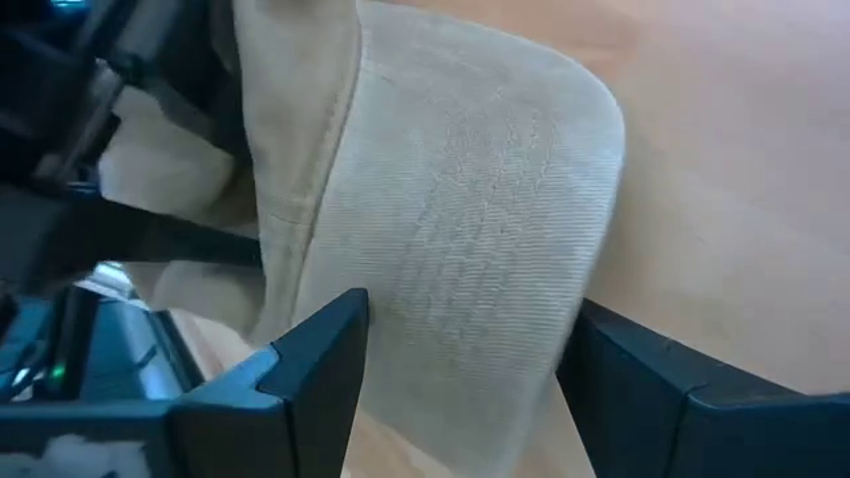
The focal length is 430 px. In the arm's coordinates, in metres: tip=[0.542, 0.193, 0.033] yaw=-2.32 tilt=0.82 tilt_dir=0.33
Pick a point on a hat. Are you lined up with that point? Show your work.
Hat: pixel (434, 130)
Spot straight below the gripper: (463, 313)
Error right in the picture: about -0.005 m
Error up in the picture: about 0.047 m
Picture right, in the arm's axes = (cos(yaw), sin(yaw)) = (cos(-2.32), sin(-2.32)) = (-0.681, -0.732)
Picture up, in the arm's axes = (-sin(yaw), cos(yaw)) = (0.732, -0.681)
Move = error right * picture right + error up * picture up = -0.005 * (-0.681, -0.732) + 0.047 * (0.732, -0.681) = (0.038, -0.028) m
Goal = tip + move = (0.542, 0.193) + (0.038, -0.028) = (0.580, 0.165) m
Distance to move = sqrt(0.038^2 + (-0.028)^2) = 0.047 m
Lined up (within 0.02 m)? 0.047 >= 0.02, so no
